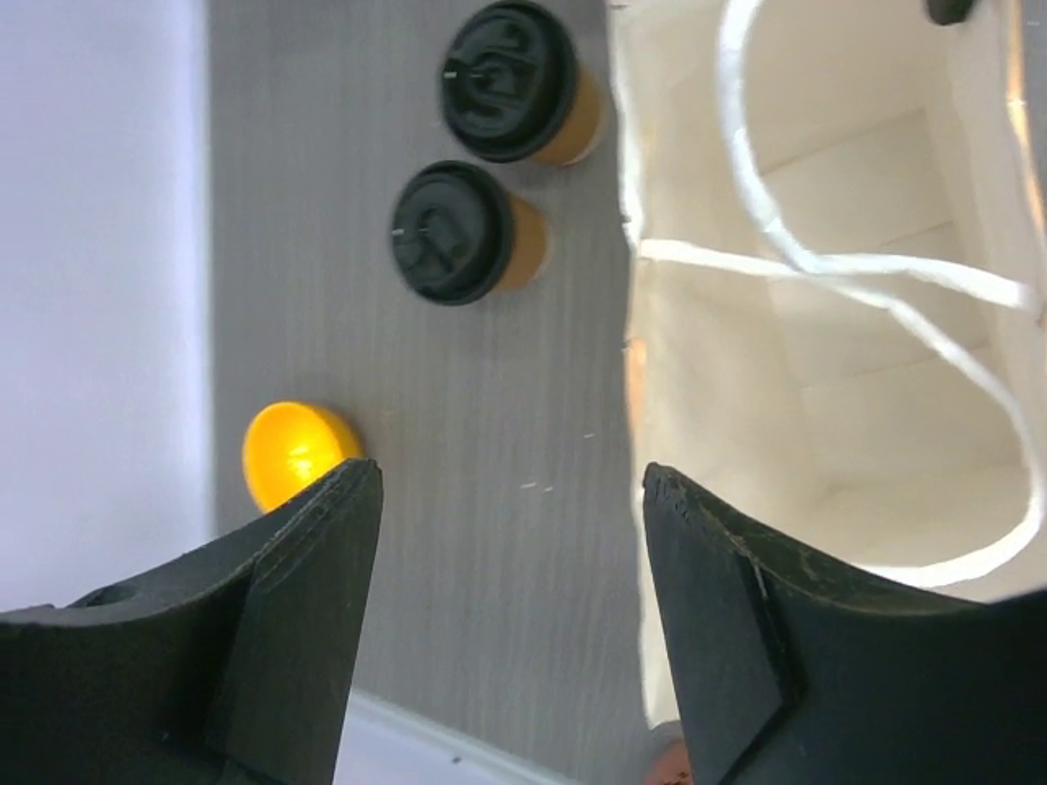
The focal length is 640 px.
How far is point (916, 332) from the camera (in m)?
0.378
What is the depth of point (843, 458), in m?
0.404
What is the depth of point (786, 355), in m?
0.411
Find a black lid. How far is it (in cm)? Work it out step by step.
Location: (511, 66)
Endpoints: (451, 47), (567, 115)
Size in pixels = sqrt((567 - 451)^2 + (115 - 47)^2) = 134 px
True size ≈ 8.0 cm
Distance from the camera = focal length * true size / size in pixels = 640 * 8.0 / 134 = 38.2 cm
